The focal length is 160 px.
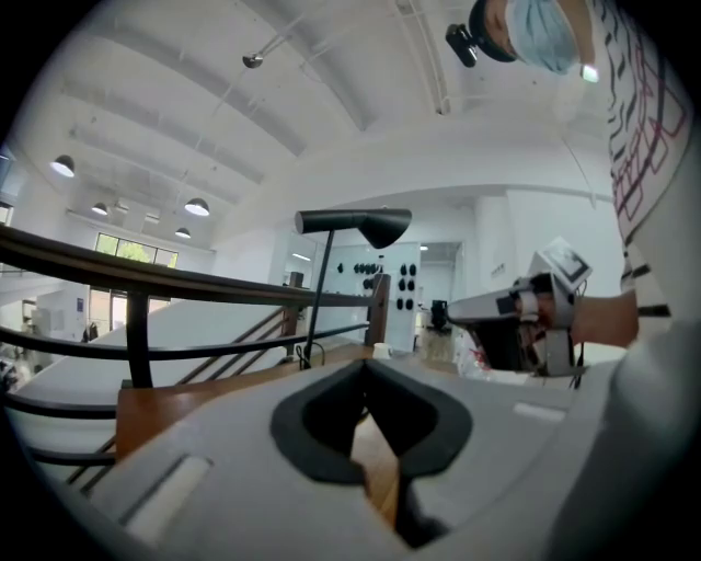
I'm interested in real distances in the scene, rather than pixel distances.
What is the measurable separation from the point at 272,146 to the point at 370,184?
101.26 inches

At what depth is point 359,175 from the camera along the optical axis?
81.07 inches

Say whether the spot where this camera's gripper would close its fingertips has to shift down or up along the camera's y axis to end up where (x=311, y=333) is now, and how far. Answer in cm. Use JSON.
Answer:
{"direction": "down", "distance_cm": 5.9}

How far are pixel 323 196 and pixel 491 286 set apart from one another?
275.9 cm

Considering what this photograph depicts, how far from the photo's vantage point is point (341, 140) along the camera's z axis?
2.458m

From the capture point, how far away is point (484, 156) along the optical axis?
4.214 ft

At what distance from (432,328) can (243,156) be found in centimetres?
811.5

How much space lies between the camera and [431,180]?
1559mm

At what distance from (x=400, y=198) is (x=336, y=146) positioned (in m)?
1.797

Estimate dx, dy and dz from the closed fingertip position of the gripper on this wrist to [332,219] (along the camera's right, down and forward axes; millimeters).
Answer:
(-58, -173, 216)

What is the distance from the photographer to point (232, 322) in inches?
65.60

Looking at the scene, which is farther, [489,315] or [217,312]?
[217,312]

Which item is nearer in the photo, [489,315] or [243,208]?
[489,315]

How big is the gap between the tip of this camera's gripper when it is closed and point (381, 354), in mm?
582

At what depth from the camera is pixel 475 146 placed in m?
1.339

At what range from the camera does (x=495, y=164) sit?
122.2 cm

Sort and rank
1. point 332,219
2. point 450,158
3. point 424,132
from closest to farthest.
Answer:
point 332,219 → point 450,158 → point 424,132

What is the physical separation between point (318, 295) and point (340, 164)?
106.77 inches

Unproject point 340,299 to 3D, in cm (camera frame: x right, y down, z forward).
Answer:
(-9.9, 12.7, 96.3)

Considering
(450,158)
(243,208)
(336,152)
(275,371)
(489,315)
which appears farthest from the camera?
(243,208)

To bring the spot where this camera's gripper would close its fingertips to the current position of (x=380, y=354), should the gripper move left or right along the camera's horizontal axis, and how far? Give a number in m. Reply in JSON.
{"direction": "right", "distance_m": 0.087}

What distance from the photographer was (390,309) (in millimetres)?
3835

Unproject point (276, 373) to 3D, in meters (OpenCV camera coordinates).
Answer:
(-0.282, 0.333, 0.500)

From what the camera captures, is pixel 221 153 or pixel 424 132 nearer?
pixel 424 132

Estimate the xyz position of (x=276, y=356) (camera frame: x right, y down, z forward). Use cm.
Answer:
(-116.3, 113.8, 212.7)

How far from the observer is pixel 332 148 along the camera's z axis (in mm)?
2545

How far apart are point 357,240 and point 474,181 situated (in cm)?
331.6
